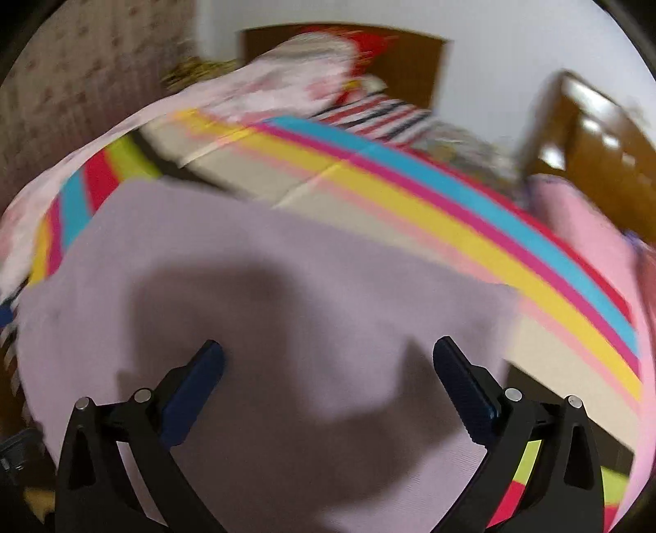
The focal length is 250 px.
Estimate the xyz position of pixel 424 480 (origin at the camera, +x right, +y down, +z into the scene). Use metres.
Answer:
(0.050, 0.110, 0.093)

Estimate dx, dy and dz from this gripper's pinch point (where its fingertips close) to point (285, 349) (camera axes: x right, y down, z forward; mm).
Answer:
(-25, 5, 2)

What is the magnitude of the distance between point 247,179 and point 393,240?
187 millimetres

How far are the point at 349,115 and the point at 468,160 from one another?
1.785ft

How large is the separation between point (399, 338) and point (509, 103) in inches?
57.46

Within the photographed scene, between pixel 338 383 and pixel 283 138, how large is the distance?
37.3cm

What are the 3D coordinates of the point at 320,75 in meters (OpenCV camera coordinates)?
(-0.040, -0.808, 0.810)

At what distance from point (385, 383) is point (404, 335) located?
3.2 cm

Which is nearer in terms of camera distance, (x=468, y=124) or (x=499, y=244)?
(x=499, y=244)

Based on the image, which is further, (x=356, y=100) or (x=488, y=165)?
(x=356, y=100)

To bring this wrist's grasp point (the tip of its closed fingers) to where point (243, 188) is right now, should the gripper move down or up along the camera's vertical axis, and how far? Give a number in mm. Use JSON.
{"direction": "up", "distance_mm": 134}

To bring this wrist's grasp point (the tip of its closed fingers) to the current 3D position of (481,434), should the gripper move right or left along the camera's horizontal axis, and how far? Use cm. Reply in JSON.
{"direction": "right", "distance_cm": 5.0}

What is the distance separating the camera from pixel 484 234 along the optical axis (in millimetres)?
269

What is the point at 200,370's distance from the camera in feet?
0.283

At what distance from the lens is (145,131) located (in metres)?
0.339

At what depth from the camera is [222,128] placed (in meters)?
0.387

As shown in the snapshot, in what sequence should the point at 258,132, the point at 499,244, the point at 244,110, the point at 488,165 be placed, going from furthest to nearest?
the point at 488,165 > the point at 244,110 > the point at 258,132 > the point at 499,244

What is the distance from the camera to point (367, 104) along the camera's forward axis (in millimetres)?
1037

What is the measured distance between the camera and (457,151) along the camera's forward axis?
91.4 centimetres

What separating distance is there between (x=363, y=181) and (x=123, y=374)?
312mm

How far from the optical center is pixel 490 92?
2.836 ft

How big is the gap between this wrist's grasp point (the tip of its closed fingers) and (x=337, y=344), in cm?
0.7

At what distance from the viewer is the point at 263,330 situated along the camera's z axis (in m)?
0.137

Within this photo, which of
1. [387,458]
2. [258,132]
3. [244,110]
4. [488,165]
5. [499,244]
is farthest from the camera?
[488,165]

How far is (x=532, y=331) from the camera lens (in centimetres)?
18.4

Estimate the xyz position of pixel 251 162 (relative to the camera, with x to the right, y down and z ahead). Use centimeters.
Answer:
(-10.7, -15.0, 31.1)

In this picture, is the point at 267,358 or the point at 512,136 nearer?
the point at 267,358
